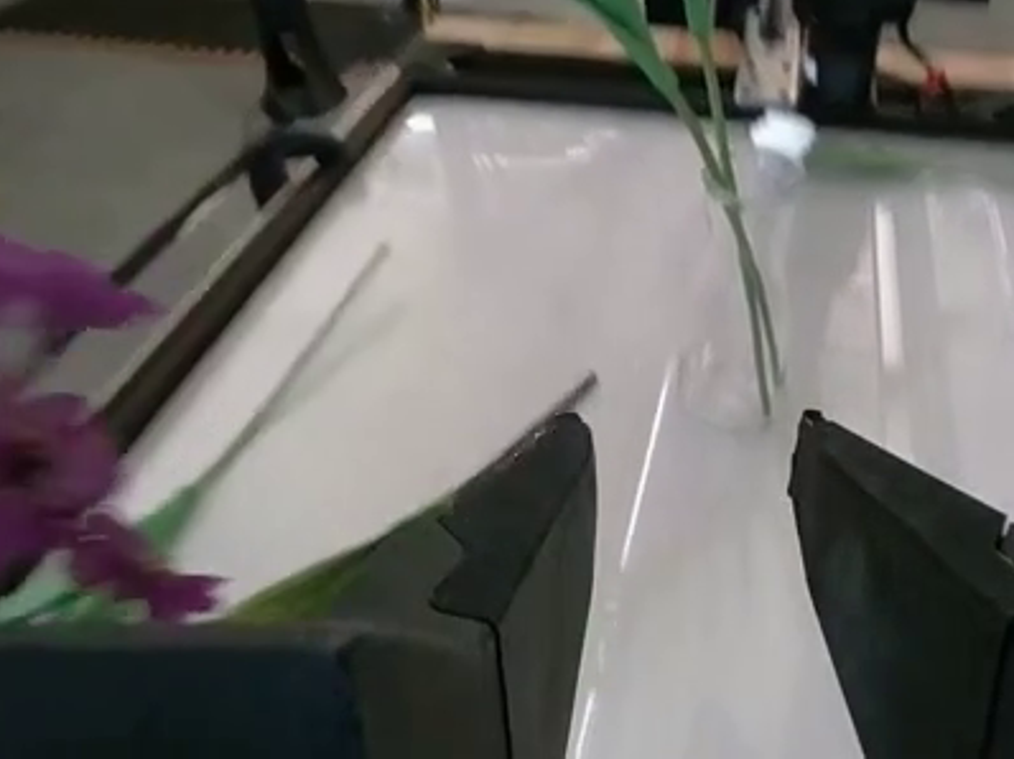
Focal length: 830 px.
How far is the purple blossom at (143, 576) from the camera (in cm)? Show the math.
Actual span ≈ 2.6 cm
Edge pixels: (75, 539), (204, 610)
Span in the image = sqrt((204 - 75)^2 + (610 - 539)^2) = 147 px
Depth = focal length * actual span / span in the image = 830 * 2.6 / 147 = 14.7 cm
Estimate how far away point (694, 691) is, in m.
0.336
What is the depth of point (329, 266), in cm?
54.8
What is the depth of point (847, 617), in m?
0.087
